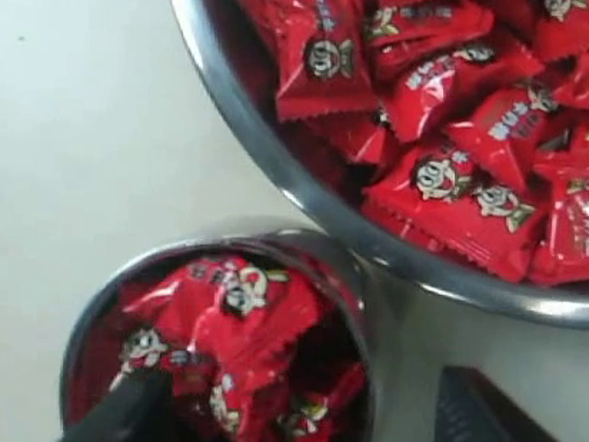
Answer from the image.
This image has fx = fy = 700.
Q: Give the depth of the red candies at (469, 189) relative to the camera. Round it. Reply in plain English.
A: Looking through the camera, the red candies at (469, 189) are about 0.19 m away.
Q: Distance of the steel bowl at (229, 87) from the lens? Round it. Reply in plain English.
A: The estimated depth of the steel bowl at (229, 87) from the camera is 0.18 m.
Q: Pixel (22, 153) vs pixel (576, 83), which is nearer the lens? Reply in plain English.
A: Of pixel (22, 153) and pixel (576, 83), nearest the camera position is pixel (576, 83).
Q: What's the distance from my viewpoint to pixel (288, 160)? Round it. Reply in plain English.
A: From the lens, pixel (288, 160) is about 0.18 m away.
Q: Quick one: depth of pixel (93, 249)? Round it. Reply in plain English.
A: The depth of pixel (93, 249) is 0.23 m.
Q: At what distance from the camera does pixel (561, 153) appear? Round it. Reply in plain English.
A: The camera's distance to pixel (561, 153) comes out to 0.19 m.
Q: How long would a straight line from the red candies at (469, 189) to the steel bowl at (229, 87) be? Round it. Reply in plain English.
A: Measured point to point, the red candies at (469, 189) and the steel bowl at (229, 87) are 0.07 m apart.
